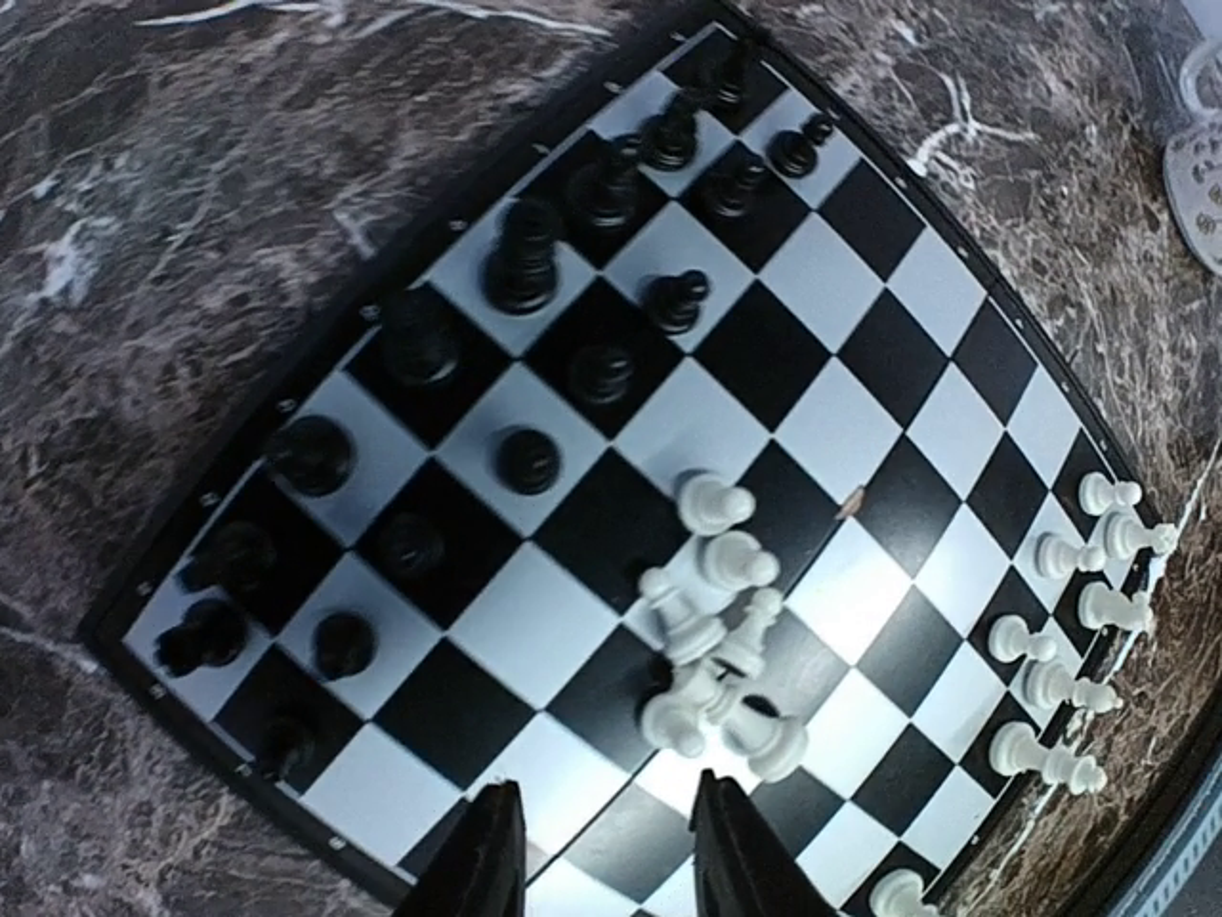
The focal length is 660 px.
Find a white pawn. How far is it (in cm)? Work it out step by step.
Position in the image: (711, 505)
Opposite edges: (681, 517), (741, 487)
Size in pixels = sqrt((741 - 681)^2 + (517 - 487)^2) = 67 px
Physical size: about 1.7 cm
Distance = focal length * physical size / size in pixels = 660 * 1.7 / 67 = 16.7 cm
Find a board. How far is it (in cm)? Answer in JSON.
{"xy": [863, 354], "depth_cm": 18.0}
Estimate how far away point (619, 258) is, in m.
0.167
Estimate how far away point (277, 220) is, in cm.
16.8
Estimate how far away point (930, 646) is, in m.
0.180
